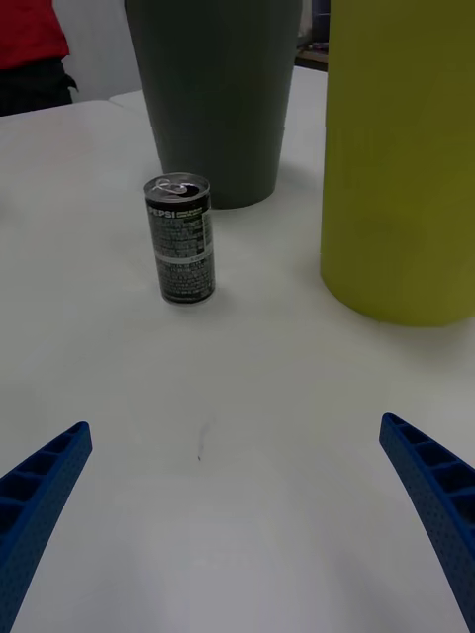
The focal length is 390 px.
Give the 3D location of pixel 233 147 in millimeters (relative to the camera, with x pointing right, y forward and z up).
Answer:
(0, 448, 199)

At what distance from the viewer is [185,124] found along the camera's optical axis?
0.435 metres

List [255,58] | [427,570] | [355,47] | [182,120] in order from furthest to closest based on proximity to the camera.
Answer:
[182,120], [255,58], [355,47], [427,570]

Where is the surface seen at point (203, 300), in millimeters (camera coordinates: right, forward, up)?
(-28, 363, 18)

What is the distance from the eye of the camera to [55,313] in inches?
13.53

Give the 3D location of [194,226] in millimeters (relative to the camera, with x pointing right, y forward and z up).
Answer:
(-31, 307, 73)

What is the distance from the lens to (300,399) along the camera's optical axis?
279 millimetres

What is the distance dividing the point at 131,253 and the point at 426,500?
379 mm

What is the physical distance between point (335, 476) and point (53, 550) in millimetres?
160

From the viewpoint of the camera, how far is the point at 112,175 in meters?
0.594

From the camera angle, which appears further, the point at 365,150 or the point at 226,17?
the point at 226,17

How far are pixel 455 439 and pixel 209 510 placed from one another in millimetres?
167

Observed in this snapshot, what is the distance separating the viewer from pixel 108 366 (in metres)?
0.297

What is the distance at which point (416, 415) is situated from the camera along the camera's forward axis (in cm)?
26.8

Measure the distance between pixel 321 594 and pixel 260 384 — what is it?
136 millimetres

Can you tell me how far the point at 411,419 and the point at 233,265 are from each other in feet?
0.741

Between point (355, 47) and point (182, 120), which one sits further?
point (182, 120)

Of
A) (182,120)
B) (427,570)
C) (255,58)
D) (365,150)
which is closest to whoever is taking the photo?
(427,570)

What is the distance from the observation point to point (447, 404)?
10.84 inches

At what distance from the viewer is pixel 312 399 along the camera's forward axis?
0.916ft

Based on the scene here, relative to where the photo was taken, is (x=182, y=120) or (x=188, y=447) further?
(x=182, y=120)

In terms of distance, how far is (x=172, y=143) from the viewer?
464mm

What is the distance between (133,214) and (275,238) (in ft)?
0.623
